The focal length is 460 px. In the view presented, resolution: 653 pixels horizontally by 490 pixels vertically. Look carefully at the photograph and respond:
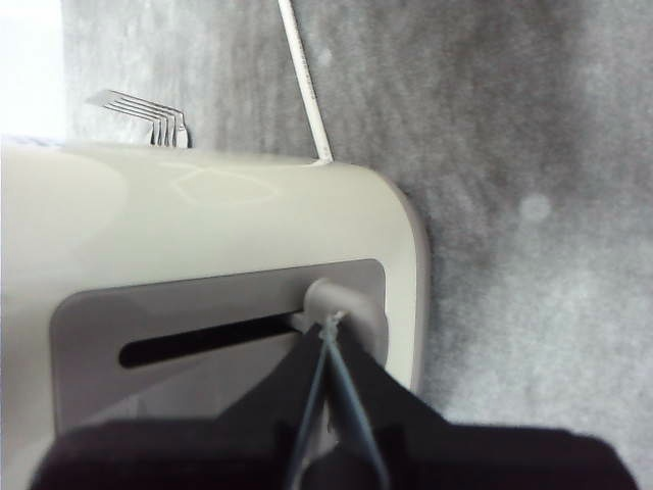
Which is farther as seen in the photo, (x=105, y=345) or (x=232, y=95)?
(x=232, y=95)

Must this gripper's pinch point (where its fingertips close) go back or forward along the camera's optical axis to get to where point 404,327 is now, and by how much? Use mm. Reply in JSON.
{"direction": "forward", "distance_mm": 54}

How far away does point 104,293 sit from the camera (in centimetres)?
11.2

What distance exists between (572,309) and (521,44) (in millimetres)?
101

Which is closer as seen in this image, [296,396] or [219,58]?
[296,396]

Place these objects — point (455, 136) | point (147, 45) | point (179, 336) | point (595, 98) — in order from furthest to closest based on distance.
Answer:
1. point (147, 45)
2. point (455, 136)
3. point (595, 98)
4. point (179, 336)

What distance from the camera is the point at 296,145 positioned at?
0.291m

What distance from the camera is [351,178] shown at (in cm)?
18.9

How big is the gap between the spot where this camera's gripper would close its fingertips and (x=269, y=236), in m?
0.036

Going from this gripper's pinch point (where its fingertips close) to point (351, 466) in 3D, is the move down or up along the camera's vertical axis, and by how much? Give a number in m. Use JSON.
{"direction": "down", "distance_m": 0.018}

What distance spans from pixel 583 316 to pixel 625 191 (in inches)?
1.81

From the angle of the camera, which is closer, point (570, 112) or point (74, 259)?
point (74, 259)

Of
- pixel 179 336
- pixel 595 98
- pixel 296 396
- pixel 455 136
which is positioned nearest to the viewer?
pixel 296 396

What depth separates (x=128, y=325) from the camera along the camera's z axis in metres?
0.116

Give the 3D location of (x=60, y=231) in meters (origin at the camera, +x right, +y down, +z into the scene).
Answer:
(-0.066, -0.003, 0.111)

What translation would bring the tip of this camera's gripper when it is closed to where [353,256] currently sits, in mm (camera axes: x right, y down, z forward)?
(7, -21, 33)

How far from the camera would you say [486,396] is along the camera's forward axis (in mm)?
197

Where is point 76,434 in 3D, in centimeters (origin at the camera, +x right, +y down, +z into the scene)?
(-3.1, 2.3, 5.6)

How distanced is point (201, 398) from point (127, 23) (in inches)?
20.23

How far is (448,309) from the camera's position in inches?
8.21

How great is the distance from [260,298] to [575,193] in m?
0.116

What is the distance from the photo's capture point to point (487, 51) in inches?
7.31

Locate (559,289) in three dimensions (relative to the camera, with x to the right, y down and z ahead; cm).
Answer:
(8.3, 1.7, 17.1)

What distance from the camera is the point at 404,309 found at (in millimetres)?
186

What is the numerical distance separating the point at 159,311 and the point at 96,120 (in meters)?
0.612

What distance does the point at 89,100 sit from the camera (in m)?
0.653

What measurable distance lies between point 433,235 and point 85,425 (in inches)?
6.05
